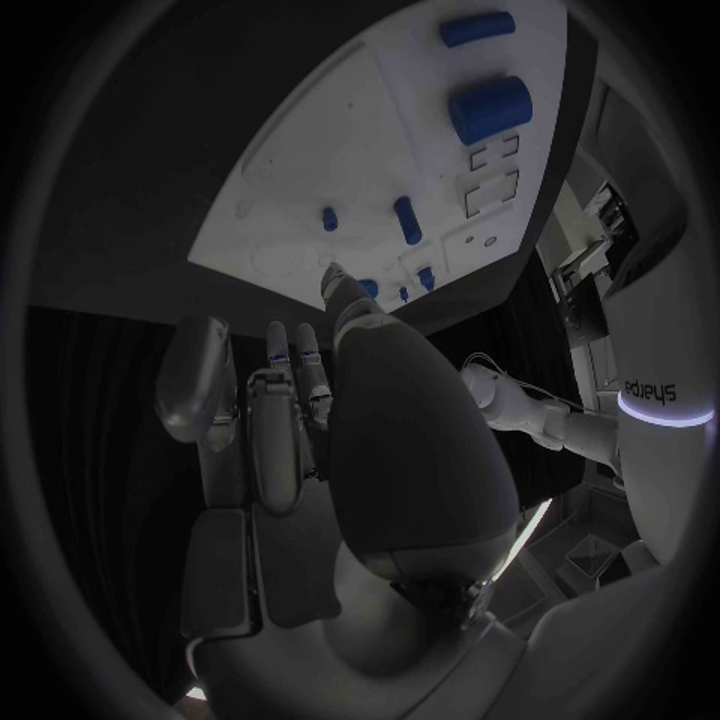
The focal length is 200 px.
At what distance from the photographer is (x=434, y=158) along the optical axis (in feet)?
0.453

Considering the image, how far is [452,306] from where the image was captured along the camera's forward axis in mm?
531

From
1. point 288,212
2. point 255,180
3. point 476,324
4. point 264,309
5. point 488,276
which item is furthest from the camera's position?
point 476,324

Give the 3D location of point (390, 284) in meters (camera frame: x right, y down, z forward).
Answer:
(0.061, -0.102, 0.333)

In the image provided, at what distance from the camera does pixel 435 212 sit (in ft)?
0.658

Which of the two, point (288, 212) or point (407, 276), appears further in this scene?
point (407, 276)

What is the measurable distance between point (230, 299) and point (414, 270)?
0.923 feet

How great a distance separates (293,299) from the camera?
0.987ft

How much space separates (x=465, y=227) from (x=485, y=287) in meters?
0.297

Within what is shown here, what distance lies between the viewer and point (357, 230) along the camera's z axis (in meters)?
0.196

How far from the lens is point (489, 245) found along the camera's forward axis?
10.67 inches

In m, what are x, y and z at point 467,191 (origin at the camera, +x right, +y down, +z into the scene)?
(0.113, -0.136, 0.158)

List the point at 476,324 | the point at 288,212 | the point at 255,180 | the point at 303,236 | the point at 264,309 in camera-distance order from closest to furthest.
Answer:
1. the point at 255,180
2. the point at 288,212
3. the point at 303,236
4. the point at 264,309
5. the point at 476,324

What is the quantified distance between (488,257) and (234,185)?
39.6cm

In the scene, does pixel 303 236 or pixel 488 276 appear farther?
pixel 488 276

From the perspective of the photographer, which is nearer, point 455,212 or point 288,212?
point 288,212

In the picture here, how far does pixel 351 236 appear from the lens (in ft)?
0.667

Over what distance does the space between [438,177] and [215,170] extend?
0.196m

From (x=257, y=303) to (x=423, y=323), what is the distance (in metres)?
0.476

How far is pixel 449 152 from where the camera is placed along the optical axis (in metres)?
0.133

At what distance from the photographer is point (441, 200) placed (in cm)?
18.6

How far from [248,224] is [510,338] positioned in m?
1.543

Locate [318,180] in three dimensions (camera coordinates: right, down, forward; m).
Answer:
(-0.028, -0.112, 0.133)
